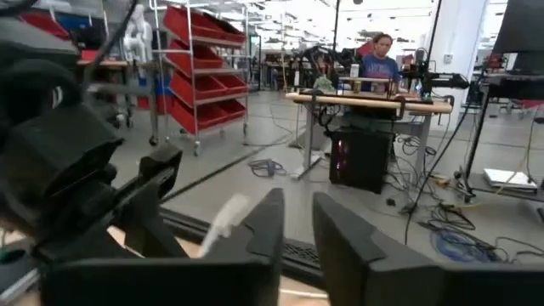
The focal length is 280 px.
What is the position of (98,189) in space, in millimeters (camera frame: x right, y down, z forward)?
(-122, 25, 190)

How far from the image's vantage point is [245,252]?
60 millimetres

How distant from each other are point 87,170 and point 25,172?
0.100 feet

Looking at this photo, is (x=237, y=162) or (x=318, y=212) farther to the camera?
(x=237, y=162)

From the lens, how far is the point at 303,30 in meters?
5.149

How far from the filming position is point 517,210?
2.063 m

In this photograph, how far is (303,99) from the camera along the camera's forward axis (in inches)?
88.47

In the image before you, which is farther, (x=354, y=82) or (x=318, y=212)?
(x=354, y=82)

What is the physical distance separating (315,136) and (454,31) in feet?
8.155

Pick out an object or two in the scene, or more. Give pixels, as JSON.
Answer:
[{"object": "person", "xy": [380, 52]}]

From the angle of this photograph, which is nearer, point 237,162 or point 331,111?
point 331,111

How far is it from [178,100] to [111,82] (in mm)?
1172

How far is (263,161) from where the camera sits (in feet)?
9.715

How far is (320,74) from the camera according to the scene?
97.27 inches

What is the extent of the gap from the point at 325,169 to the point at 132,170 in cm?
187.3

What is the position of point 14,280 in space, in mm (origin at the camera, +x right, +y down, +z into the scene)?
(-288, 141, 303)

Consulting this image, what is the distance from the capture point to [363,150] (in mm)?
2286

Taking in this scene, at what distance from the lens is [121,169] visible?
2.595 meters
